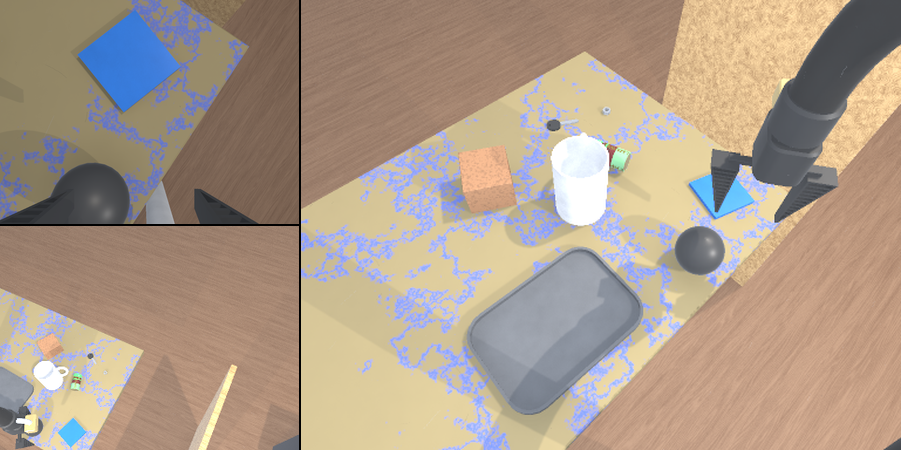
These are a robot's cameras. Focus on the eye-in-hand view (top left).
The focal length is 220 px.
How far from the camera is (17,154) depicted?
221 millimetres

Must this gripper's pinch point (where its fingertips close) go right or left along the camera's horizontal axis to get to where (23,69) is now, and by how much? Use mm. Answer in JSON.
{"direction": "left", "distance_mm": 119}

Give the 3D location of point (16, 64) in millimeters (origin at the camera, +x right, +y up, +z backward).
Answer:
(-136, 49, -223)

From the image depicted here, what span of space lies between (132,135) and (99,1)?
143 mm

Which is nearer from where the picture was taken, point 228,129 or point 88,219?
point 88,219

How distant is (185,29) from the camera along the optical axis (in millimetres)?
229

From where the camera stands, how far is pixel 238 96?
112.4 centimetres

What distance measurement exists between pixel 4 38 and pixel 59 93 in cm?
8.0

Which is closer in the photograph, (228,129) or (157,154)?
(157,154)

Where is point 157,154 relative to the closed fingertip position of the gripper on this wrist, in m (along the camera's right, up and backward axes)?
(0.017, 0.006, -0.100)

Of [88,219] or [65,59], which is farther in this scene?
[65,59]

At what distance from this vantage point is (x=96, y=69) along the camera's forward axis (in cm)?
21.9

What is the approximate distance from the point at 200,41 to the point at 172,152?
0.392 feet

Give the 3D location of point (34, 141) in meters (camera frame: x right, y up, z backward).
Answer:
(-0.117, -0.030, -0.221)

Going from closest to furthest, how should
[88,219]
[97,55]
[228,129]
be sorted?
[88,219], [97,55], [228,129]

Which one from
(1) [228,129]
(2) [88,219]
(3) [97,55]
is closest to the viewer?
(2) [88,219]

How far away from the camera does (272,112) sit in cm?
112.8

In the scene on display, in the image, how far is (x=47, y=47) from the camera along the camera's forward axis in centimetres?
22.4

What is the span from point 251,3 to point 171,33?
1148mm

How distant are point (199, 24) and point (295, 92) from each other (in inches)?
45.17

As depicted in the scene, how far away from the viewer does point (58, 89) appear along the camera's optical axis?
22.3cm

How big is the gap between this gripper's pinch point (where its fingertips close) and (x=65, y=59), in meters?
0.162

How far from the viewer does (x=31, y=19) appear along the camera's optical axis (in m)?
0.224

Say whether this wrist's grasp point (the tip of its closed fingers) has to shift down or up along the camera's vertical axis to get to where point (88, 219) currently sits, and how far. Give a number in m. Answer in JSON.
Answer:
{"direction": "down", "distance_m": 0.027}

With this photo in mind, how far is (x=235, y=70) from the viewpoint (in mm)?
1127

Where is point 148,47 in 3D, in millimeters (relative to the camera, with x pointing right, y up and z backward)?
(-1, 65, -221)

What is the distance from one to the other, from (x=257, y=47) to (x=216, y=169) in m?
0.664
